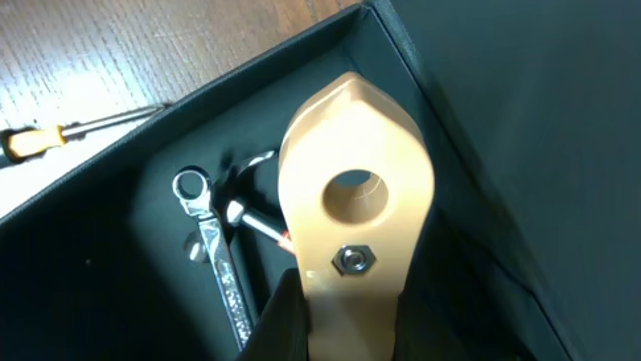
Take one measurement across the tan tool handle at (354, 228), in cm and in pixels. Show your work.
Physical size ≈ 2.2 cm
Endpoints: (290, 228), (419, 228)
Size in pixels = 419 - 290 = 129 px
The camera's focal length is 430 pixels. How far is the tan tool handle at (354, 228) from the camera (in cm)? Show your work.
Distance = focal length * physical size / size in pixels = 430 * 2.2 / 129 = 7.3 cm
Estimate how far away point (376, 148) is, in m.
0.068
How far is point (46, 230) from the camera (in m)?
0.203
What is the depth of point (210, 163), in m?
0.219
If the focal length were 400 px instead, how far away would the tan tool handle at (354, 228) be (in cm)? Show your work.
Distance = focal length * physical size / size in pixels = 400 * 2.2 / 129 = 6.8 cm
